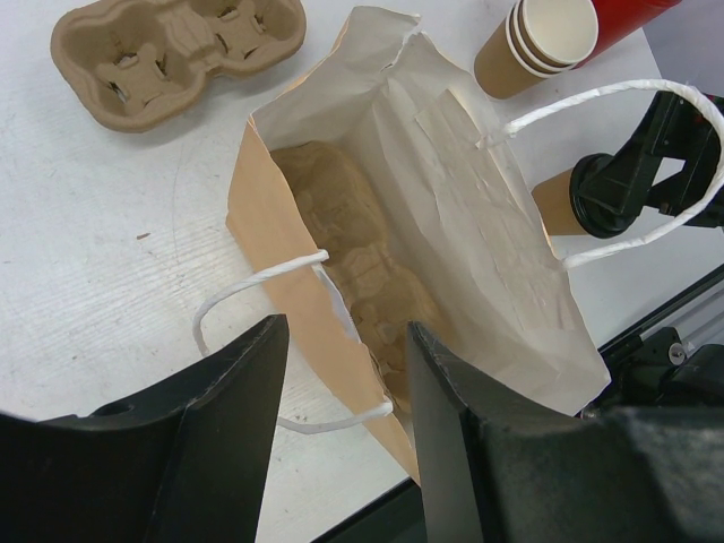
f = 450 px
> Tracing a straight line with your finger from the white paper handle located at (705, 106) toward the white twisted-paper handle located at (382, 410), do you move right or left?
left
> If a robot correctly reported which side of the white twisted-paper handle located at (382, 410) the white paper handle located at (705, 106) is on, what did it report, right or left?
right
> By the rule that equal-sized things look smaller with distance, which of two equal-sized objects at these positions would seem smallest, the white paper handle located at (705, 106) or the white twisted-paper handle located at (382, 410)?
the white paper handle
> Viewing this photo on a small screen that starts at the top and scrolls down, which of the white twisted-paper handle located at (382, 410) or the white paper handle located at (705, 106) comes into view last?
the white twisted-paper handle
